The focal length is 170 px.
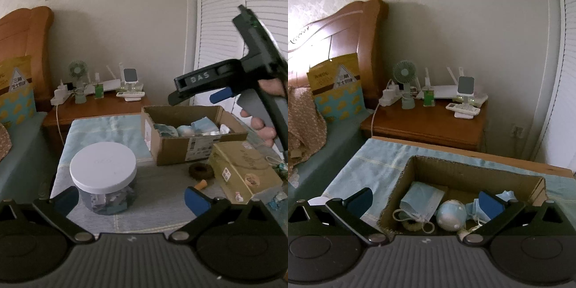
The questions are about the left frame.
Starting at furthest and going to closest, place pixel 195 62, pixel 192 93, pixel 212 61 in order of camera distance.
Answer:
pixel 195 62, pixel 212 61, pixel 192 93

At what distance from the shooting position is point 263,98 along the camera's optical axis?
14.5 centimetres

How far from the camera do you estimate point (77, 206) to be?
235mm

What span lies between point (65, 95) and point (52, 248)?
2.664 feet

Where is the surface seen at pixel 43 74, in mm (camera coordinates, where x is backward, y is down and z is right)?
(-637, -345, -477)

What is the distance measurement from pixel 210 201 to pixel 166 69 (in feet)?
3.23

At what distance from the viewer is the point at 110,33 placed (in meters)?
0.76

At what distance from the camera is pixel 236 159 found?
25.1cm

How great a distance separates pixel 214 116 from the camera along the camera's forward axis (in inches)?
17.05

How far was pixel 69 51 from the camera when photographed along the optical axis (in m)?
0.76

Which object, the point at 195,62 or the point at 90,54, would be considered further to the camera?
the point at 195,62

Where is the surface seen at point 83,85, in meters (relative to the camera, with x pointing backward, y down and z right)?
(-0.711, -0.279, -0.282)

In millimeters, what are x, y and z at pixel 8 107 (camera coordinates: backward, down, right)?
(-513, -161, -571)

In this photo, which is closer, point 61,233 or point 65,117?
point 61,233

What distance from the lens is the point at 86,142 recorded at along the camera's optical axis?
37.4 cm

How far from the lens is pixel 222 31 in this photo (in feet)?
1.86

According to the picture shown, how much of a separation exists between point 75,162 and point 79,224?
0.09 meters

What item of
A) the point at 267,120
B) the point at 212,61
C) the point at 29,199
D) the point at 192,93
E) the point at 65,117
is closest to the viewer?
the point at 267,120

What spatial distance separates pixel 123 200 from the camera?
0.743 ft

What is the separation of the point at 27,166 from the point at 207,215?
59.4cm

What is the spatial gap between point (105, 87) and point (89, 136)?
518mm

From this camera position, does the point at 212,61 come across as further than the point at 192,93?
Yes

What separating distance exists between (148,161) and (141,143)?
2.49 inches
